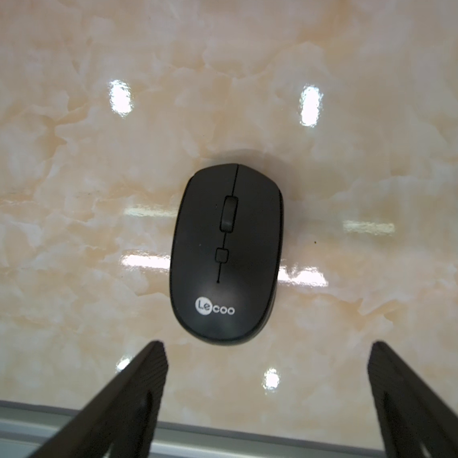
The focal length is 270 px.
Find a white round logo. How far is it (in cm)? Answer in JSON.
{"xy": [205, 306], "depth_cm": 13.7}
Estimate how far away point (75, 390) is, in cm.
19.3
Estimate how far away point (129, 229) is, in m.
0.166
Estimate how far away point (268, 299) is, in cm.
13.7
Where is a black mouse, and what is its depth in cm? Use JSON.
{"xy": [226, 244], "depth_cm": 13.4}
